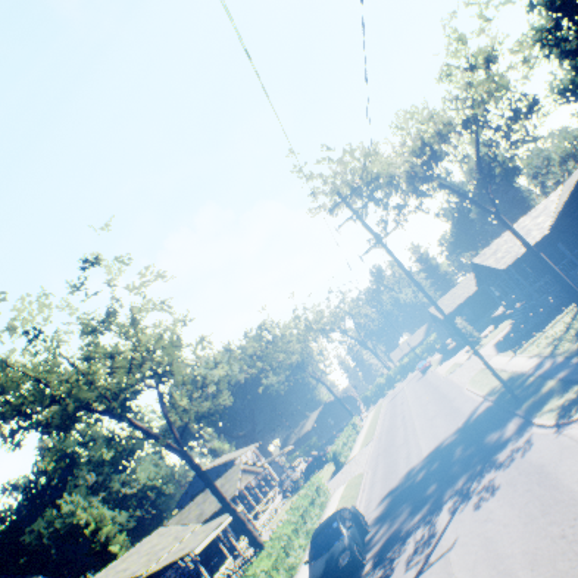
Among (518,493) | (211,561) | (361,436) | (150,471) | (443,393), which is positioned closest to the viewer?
(518,493)

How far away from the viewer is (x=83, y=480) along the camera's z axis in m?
76.9

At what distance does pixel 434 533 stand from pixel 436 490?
11.6ft

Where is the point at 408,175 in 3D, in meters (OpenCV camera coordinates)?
(7.74, -7.21, 29.09)

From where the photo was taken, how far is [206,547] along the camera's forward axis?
150 ft

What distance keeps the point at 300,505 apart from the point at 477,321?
41.2 meters

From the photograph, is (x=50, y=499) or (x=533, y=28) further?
(x=50, y=499)

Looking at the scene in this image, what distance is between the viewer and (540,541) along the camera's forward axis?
901cm

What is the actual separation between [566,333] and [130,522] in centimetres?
6923

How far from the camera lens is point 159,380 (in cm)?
3588

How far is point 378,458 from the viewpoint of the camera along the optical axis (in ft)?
108

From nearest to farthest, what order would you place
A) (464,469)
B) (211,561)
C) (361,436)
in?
(464,469)
(211,561)
(361,436)

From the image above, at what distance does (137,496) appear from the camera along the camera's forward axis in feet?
265

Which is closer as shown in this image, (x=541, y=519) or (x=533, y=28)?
(x=541, y=519)

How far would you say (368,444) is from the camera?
1706 inches

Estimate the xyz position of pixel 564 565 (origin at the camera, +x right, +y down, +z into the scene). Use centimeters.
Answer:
(498, 500, 785)

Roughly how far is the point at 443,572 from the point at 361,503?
14363mm

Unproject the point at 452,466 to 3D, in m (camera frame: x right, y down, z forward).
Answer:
(6.58, 7.09, 17.98)

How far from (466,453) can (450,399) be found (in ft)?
46.0

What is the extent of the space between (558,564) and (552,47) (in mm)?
43897

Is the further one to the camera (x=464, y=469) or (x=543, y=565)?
(x=464, y=469)

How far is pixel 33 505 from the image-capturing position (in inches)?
2927

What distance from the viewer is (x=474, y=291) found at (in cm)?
5940
